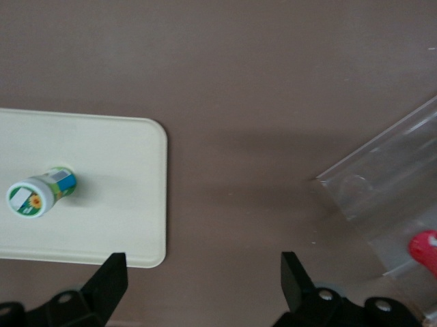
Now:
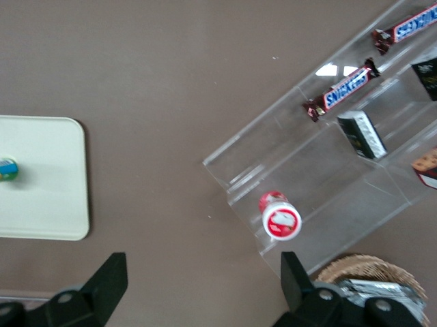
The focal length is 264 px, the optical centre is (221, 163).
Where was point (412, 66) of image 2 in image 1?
out of view
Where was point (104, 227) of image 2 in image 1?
[183, 253]
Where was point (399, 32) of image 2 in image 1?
out of view
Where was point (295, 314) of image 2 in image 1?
on the gripper
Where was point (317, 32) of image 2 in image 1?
out of view
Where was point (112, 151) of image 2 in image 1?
[200, 162]
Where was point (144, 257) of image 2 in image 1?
[229, 286]
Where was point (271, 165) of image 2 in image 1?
[400, 184]
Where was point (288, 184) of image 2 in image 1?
[416, 207]
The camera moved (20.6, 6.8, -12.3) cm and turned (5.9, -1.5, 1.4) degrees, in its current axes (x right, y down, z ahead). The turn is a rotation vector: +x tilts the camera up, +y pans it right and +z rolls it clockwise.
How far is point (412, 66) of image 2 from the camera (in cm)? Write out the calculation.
In image 1: out of view, so can't triangulate
Depth ≈ 40.8 cm
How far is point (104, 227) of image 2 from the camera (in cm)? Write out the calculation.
In image 1: (183, 253)
Lens distortion: small
Corrected for the turn = (183, 253) rotated by (-5.9, 1.5, -1.4) degrees = (191, 285)
Parallax in x = 191 − 104 = 87 px
Pixels from centre = 191 − 221 = -30 px
Depth = (focal length × move right − pixels from centre × move ahead) ÷ parallax = (264 × 20.6 − (-30) × (-12.3)) ÷ 87 = (5438.4 − 369) ÷ 87 = 5069.4 ÷ 87 = 58.3 cm
